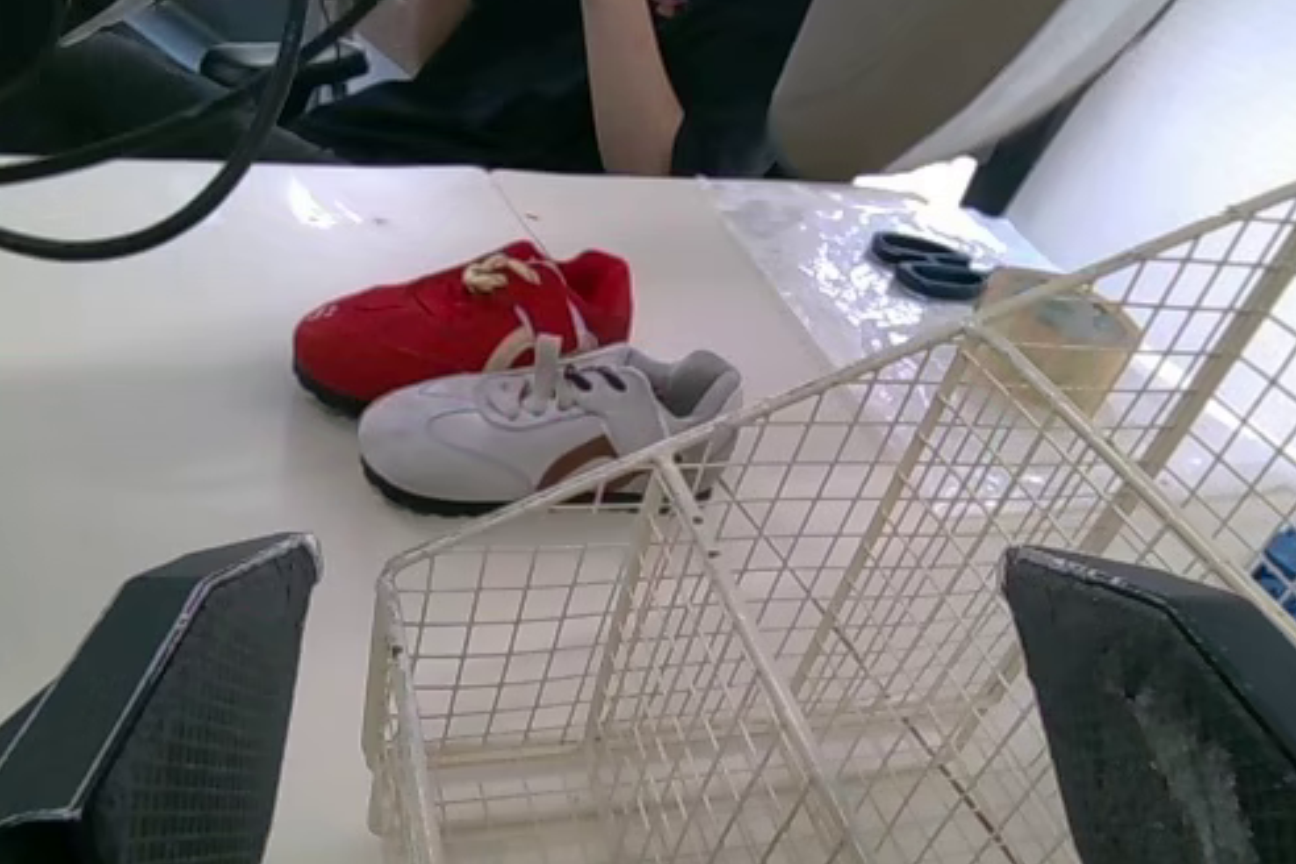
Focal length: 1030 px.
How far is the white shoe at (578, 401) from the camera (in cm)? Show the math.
Actual size ≈ 15.0 cm
Edges: (371, 477), (712, 353)
Apparent size = √((712 − 371)² + (477 − 353)²) = 363 px
Distance = focal length × actual size ÷ apparent size = 1030 × 15.0 ÷ 363 = 42.6 cm
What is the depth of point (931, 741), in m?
0.366
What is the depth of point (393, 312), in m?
0.458
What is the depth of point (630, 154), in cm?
93.0
